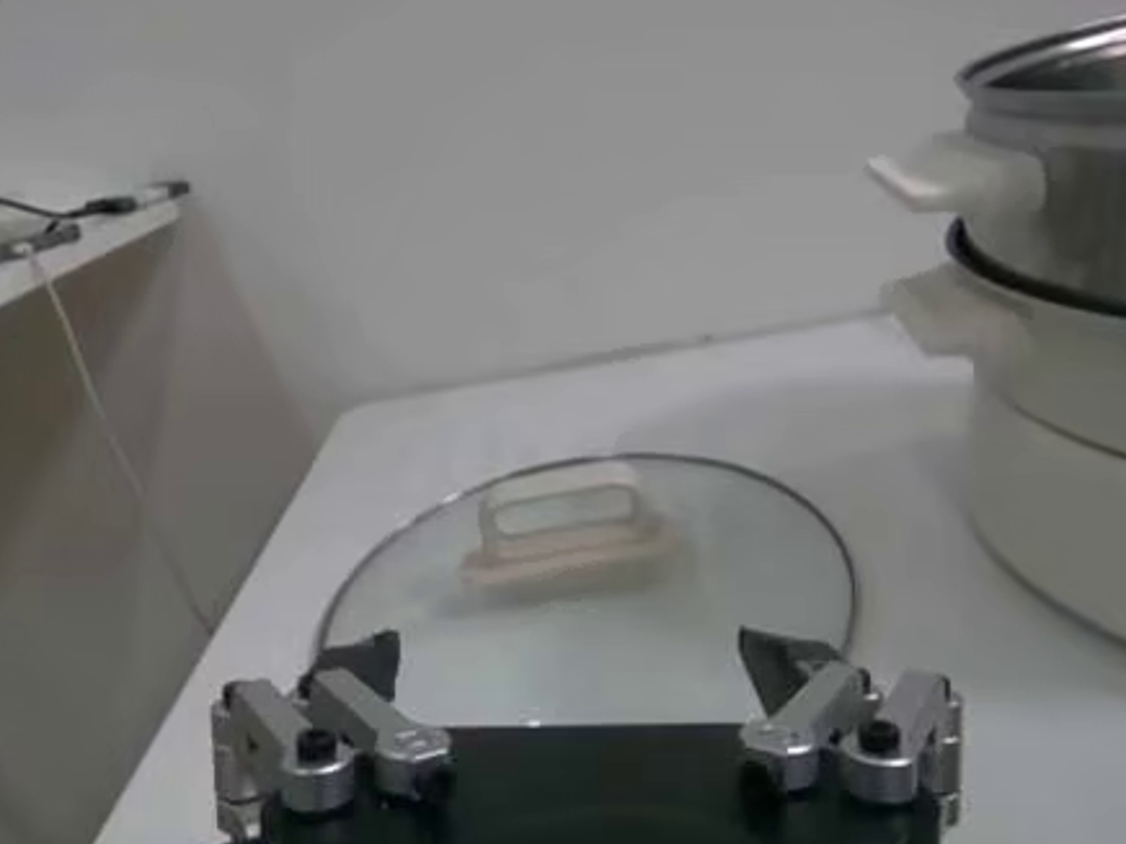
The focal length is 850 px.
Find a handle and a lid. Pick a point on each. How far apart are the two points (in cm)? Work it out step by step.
Handle: pixel (964, 176), depth ≈ 31.4 cm
Lid: pixel (566, 592), depth ≈ 45.9 cm
Gap across the image ≈ 22.8 cm
Depth gap = 45.9 - 31.4 = 14.5 cm
Straight-line distance = √(gap across the image² + depth gap²) = √(22.8² + 14.5²) = 27.0 cm
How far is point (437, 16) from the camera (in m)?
0.651
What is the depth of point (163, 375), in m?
0.795
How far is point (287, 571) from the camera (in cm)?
53.9
